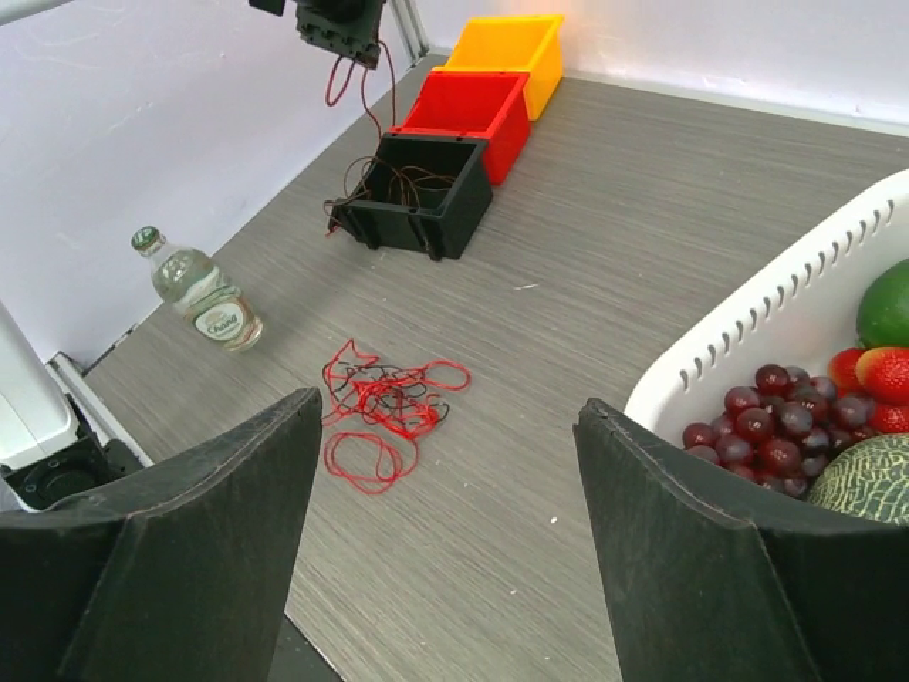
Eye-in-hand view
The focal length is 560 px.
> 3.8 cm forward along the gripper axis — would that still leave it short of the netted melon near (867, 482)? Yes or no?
Yes.
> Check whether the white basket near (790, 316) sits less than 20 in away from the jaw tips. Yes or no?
Yes.
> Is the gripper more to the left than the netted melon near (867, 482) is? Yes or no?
Yes.
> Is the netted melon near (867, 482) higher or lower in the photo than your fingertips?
Lower.
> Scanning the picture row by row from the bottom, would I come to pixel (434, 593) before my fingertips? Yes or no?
Yes.
